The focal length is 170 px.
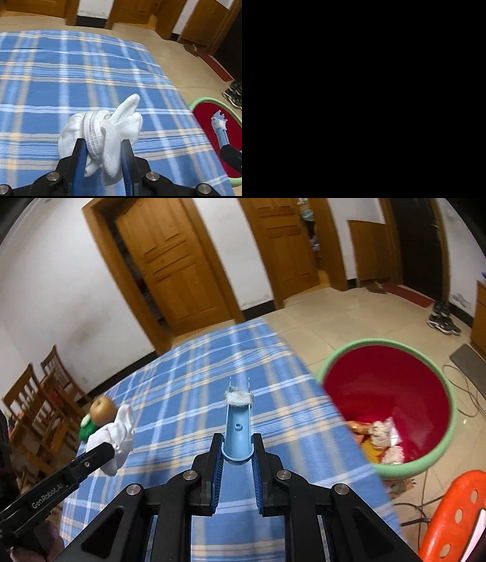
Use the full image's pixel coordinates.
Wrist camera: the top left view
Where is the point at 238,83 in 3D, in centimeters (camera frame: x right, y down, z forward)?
(167.6, -21.0, 203.0)

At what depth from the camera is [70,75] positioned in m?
0.294

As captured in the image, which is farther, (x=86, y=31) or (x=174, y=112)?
(x=86, y=31)

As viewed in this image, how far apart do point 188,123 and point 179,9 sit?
218.2 cm

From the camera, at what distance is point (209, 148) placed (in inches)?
11.11

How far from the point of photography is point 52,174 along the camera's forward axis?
0.072 metres

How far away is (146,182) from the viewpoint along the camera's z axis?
72mm

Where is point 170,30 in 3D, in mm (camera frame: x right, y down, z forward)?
(705, -947, 2221)

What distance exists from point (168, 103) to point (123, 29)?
191.1 cm

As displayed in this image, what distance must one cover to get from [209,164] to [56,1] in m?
2.010

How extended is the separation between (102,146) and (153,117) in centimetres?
18.8

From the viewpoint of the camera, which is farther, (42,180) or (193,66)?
(193,66)

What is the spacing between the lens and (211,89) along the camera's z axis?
1.714m

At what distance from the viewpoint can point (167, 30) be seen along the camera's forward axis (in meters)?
2.234

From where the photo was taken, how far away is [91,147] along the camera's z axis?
11.4cm

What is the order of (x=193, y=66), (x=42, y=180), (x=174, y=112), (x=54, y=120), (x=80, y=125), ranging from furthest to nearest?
1. (x=193, y=66)
2. (x=174, y=112)
3. (x=54, y=120)
4. (x=80, y=125)
5. (x=42, y=180)

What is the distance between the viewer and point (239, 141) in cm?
40.6
